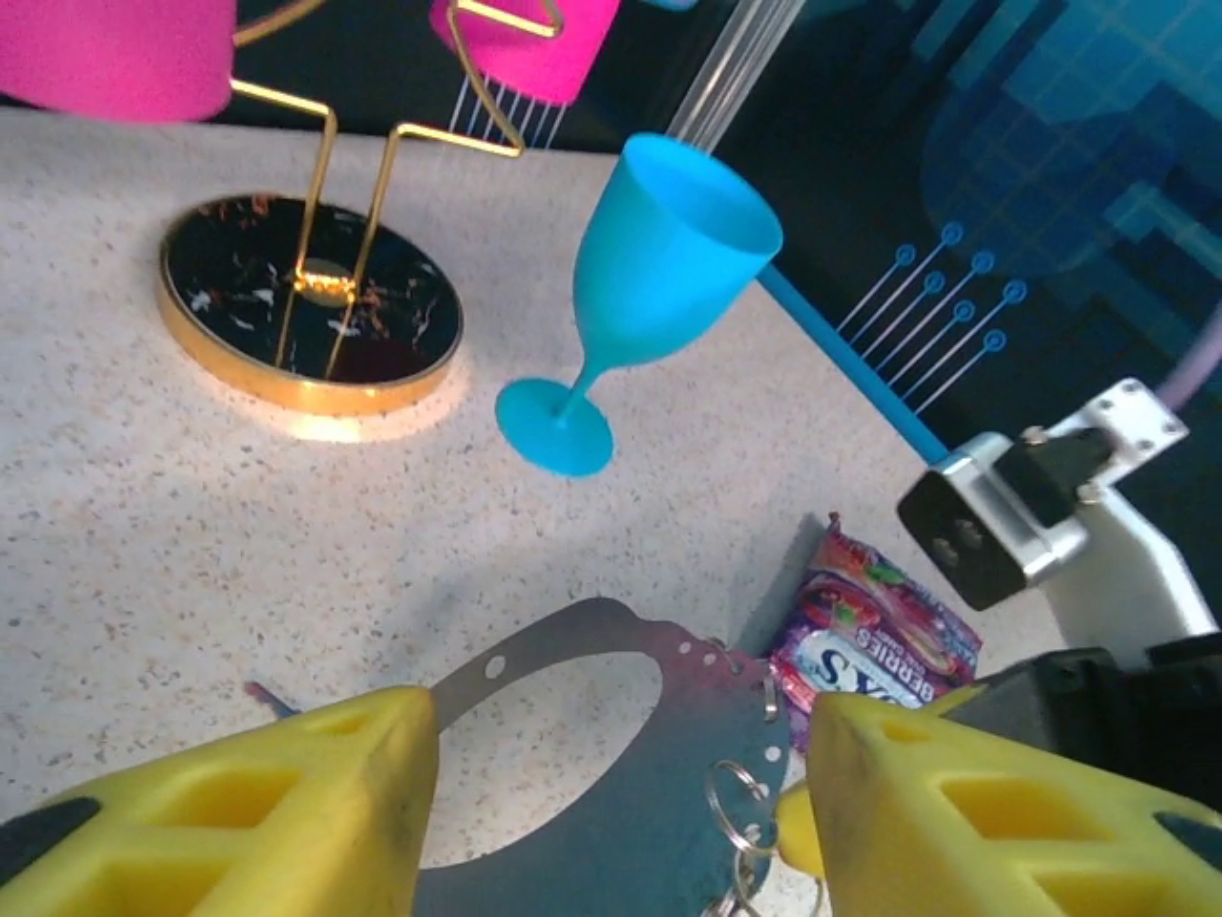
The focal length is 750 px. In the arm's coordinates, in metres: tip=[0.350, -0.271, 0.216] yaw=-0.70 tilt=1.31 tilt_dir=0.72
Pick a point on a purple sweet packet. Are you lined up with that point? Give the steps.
Purple sweet packet: at (883, 623)
Where the gripper would land if it went straight down: below the picture
Error right in the picture ≈ 0.256 m
Error up in the picture ≈ 0.190 m
Picture right, in the arm's axes = (cos(yaw), sin(yaw)) = (cos(-0.70), sin(-0.70)) = (0.765, -0.644)
Picture up, in the arm's axes = (-sin(yaw), cos(yaw)) = (0.644, 0.765)
Move = error right * picture right + error up * picture up = 0.256 * (0.765, -0.644) + 0.190 * (0.644, 0.765) = (0.318, -0.020) m
Target = tip + move = (0.350, -0.271) + (0.318, -0.020) = (0.668, -0.291) m
Length of the move = sqrt(0.318^2 + (-0.020)^2) = 0.319 m
Lined up (within 0.02 m)? 0.319 >= 0.02, so no
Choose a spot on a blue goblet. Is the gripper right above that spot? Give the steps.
Blue goblet: at (650, 289)
Where the gripper would land if it went straight down: below the picture
Error right in the picture ≈ 0.051 m
Error up in the picture ≈ 0.242 m
Picture right, in the arm's axes = (cos(yaw), sin(yaw)) = (cos(-0.70), sin(-0.70)) = (0.765, -0.644)
Picture up, in the arm's axes = (-sin(yaw), cos(yaw)) = (0.644, 0.765)
Move = error right * picture right + error up * picture up = 0.051 * (0.765, -0.644) + 0.242 * (0.644, 0.765) = (0.195, 0.152) m
Target = tip + move = (0.350, -0.271) + (0.195, 0.152) = (0.545, -0.119) m
Length of the move = sqrt(0.195^2 + 0.152^2) = 0.247 m
Lined up (within 0.02 m)? 0.247 >= 0.02, so no
